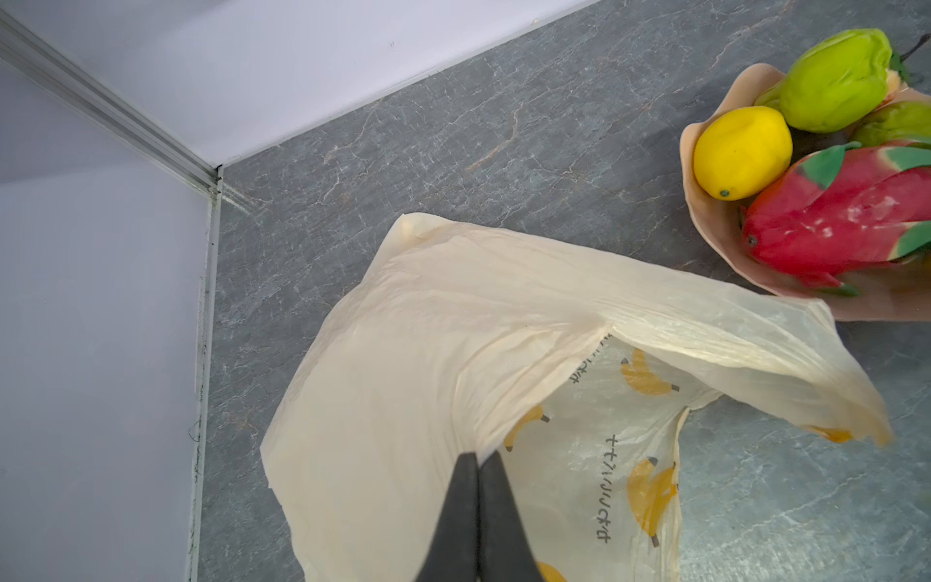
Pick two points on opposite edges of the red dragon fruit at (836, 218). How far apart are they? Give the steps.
True size ≈ 10.6 cm
Edge pixels: (836, 146), (836, 292)
Apparent size = 292 − 146 = 146 px
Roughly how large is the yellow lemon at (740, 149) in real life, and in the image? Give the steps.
True size ≈ 7.4 cm
Edge pixels: (726, 113), (757, 192)
Apparent size = √((757 − 726)² + (192 − 113)²) = 85 px
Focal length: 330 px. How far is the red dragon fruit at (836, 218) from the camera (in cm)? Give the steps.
Distance from the camera = focal length × true size / apparent size = 330 × 10.6 / 146 = 24.0 cm
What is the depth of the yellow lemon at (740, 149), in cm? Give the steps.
Distance from the camera = focal length × true size / apparent size = 330 × 7.4 / 85 = 28.7 cm
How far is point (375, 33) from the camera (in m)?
0.48
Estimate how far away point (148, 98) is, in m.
0.48
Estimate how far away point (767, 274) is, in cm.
28.3
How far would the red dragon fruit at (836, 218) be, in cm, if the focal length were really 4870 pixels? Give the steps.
Distance from the camera = focal length × true size / apparent size = 4870 × 10.6 / 146 = 353.6 cm
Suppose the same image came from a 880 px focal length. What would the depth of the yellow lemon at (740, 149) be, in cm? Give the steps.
Distance from the camera = focal length × true size / apparent size = 880 × 7.4 / 85 = 76.6 cm
